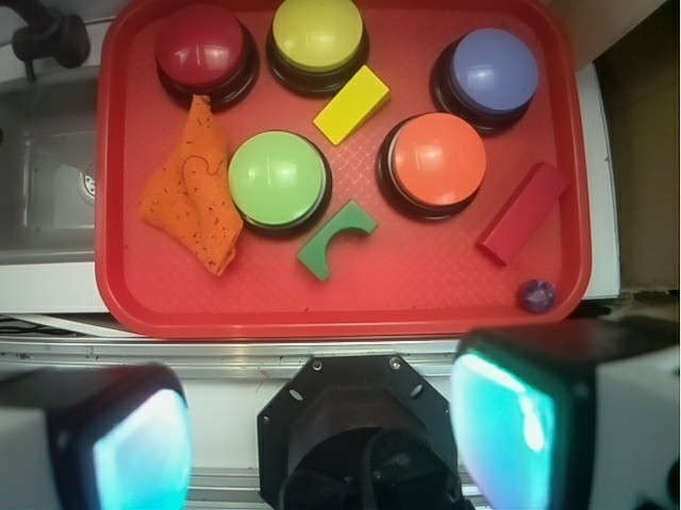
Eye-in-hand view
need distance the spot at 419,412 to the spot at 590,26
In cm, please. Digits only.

34.8

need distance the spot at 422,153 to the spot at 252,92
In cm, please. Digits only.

14.9

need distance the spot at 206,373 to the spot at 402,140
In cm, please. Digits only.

23.8

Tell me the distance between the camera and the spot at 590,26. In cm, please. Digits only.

26.3

